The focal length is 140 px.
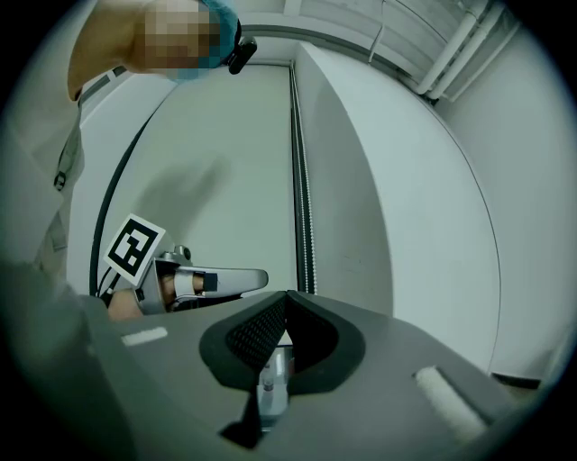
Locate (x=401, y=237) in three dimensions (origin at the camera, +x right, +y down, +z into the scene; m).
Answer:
(0.104, 0.008, 0.106)

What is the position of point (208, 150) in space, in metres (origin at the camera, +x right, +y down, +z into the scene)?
(-0.269, -0.258, 0.376)

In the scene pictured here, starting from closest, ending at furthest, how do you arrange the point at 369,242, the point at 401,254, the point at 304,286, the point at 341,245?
the point at 401,254 → the point at 369,242 → the point at 341,245 → the point at 304,286

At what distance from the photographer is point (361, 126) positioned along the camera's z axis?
0.479 feet

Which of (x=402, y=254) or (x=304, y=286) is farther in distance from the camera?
(x=304, y=286)

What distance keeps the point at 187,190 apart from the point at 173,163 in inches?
5.38

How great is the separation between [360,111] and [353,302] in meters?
0.28

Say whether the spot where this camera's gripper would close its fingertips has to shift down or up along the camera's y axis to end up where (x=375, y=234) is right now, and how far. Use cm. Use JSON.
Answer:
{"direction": "up", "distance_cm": 4.7}

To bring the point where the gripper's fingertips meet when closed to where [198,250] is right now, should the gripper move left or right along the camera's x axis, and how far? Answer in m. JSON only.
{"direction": "left", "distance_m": 0.222}

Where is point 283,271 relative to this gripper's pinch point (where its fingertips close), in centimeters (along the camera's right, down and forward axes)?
(-0.9, 5.4, 22.5)

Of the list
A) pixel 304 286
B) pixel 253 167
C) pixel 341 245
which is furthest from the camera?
pixel 253 167

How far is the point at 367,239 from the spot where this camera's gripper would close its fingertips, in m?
0.10

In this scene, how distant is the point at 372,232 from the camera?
0.13m

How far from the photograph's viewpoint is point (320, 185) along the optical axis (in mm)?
287

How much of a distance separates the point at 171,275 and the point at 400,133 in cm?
37.3

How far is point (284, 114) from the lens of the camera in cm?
47.1

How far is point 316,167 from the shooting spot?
1.004ft

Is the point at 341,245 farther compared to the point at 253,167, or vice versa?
the point at 253,167

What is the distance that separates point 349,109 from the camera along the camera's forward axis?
0.16m

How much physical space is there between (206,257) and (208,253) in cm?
1.0

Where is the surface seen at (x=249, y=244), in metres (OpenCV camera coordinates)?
(-0.102, 0.040, 0.331)

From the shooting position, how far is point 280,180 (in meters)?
0.40

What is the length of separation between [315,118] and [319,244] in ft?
1.07

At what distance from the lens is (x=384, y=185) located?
119 millimetres

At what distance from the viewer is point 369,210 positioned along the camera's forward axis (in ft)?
0.43

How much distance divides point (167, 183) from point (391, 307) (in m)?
0.56

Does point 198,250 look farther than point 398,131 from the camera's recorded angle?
Yes
